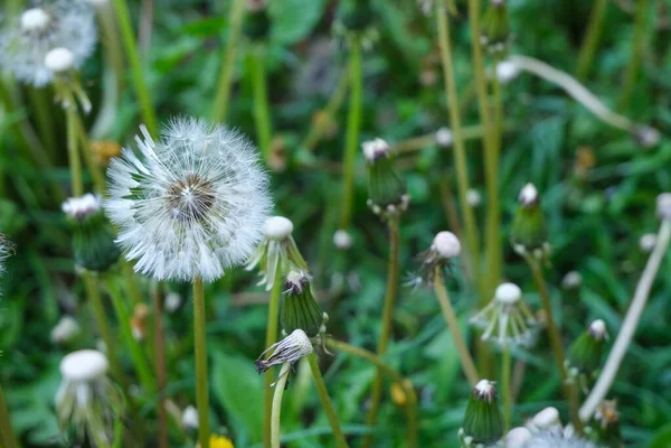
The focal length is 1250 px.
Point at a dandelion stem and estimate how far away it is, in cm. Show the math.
Location: (627, 323)
Opposite edges: (587, 419), (670, 222)
Span in the image = sqrt((670 - 587)^2 + (419 - 222)^2) = 214 px
True span ≈ 6.6 cm
Distance from the camera = focal length * true span / span in the image = 1250 * 6.6 / 214 = 38.6 cm
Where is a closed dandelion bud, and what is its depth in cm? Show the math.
Location: (384, 180)
Opposite edges: (374, 140), (393, 214)
Span in the image = sqrt((393 - 374)^2 + (214 - 140)^2) = 76 px
True span ≈ 2.2 cm
Distance from the camera = focal length * true span / span in the image = 1250 * 2.2 / 76 = 36.2 cm
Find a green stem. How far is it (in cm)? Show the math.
Location: (351, 133)
Opposite edges: (345, 227), (358, 39)
Span in the image = sqrt((358 - 345)^2 + (227 - 39)^2) = 188 px
True span ≈ 7.4 cm
Distance from the camera = focal length * true span / span in the image = 1250 * 7.4 / 188 = 49.2 cm
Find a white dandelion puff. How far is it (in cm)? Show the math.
Location: (189, 201)
Opposite edges: (122, 248), (256, 154)
Span in the image = sqrt((256 - 122)^2 + (248 - 154)^2) = 164 px
True span ≈ 4.0 cm
Distance from the camera = focal length * true span / span in the image = 1250 * 4.0 / 164 = 30.5 cm
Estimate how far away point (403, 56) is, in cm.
58.6
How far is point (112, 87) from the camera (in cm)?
54.9
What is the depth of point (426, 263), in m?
0.347
